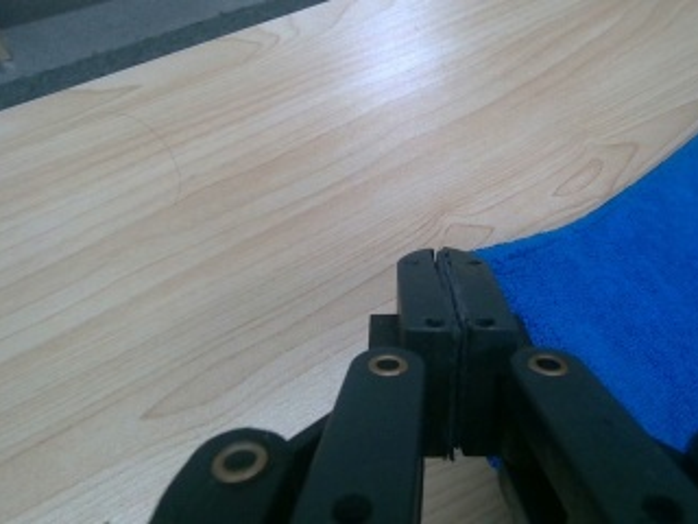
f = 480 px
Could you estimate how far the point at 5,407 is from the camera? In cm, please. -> 17.5 centimetres.
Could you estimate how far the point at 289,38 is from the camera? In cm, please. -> 27.8 centimetres.
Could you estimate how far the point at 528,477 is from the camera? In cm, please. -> 6.8 centimetres.
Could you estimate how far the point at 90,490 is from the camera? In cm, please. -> 16.0 centimetres.
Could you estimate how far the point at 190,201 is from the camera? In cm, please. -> 21.9 centimetres.
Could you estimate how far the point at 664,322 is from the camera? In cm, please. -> 18.0 centimetres.
